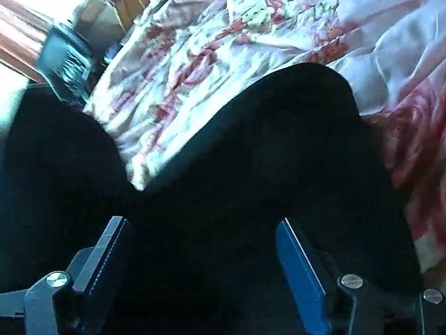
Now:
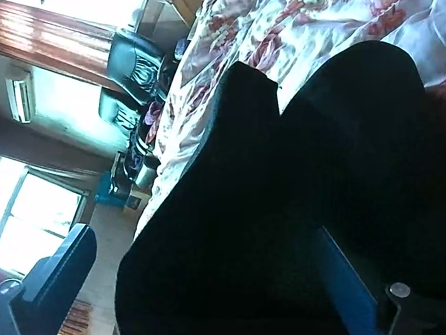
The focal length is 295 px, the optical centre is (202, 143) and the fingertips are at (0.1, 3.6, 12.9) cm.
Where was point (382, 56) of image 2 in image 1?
[321, 79]
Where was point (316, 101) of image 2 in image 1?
[248, 112]
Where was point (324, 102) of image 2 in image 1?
[256, 114]
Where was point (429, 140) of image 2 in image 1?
[364, 161]
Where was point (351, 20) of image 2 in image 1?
[291, 47]
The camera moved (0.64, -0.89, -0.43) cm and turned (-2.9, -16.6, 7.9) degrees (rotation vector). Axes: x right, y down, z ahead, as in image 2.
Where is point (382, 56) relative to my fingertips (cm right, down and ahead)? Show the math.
Match in image 1: (321, 79)
Lens distortion: too large to triangulate
Depth by eye ≈ 13.3 cm
Right of the camera ≈ 9.7 cm
Down from the camera ≈ -4.7 cm
From the fingertips = (right, down, depth) - fingertips = (9.7, -4.7, 13.3) - (0.1, 3.6, 12.9) = (9.6, -8.3, 0.4) cm
If I closed now, would that point be between the fingertips? no
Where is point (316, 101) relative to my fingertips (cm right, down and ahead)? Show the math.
Match in image 1: (248, 112)
Lens distortion: too large to triangulate
Depth by eye ≈ 14.9 cm
Right of the camera ≈ 6.1 cm
Down from the camera ≈ -2.3 cm
From the fingertips = (right, down, depth) - fingertips = (6.1, -2.3, 14.9) - (0.1, 3.6, 12.9) = (6.0, -5.9, 2.0) cm
If I closed now, would that point be between the fingertips? no
